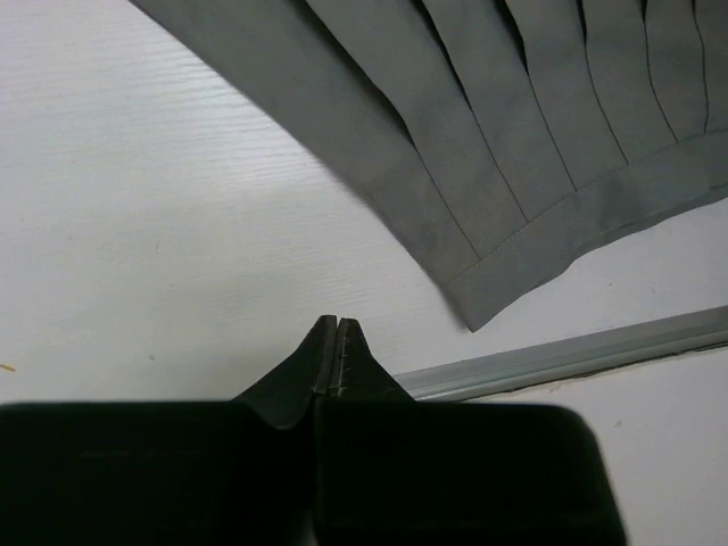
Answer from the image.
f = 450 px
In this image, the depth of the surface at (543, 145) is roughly 30.1 cm.
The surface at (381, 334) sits 31.1 cm from the camera.
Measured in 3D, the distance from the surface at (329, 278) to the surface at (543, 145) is 17.1 cm.
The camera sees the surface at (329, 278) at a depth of 29.7 cm.
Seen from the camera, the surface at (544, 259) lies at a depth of 31.8 cm.
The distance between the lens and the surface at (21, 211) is 25.8 cm.
